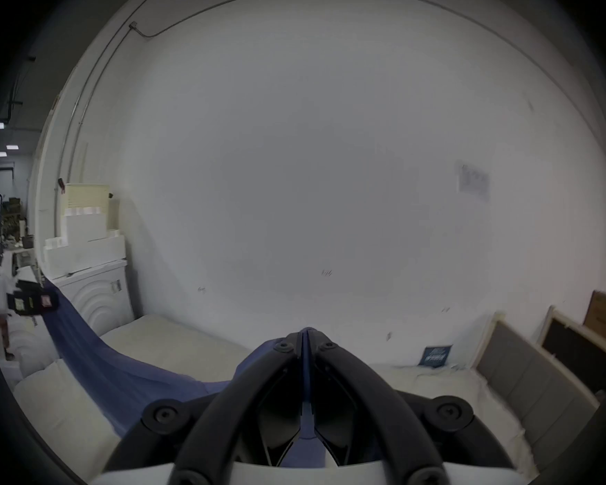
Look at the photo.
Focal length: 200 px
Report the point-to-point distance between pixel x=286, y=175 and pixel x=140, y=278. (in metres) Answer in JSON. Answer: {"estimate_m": 1.226}
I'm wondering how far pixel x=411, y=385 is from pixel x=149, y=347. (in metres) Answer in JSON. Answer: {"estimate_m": 1.244}
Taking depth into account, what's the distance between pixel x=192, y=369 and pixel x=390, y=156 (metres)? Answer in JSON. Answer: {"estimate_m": 1.264}
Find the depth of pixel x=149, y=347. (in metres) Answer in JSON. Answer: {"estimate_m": 0.688}
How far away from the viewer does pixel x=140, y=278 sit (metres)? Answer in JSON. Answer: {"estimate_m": 1.067}
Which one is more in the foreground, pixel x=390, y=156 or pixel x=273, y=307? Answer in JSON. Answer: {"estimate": "pixel x=390, y=156"}
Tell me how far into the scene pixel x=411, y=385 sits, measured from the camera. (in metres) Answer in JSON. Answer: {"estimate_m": 0.619}
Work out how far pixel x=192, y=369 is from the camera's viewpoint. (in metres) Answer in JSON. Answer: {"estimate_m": 0.654}
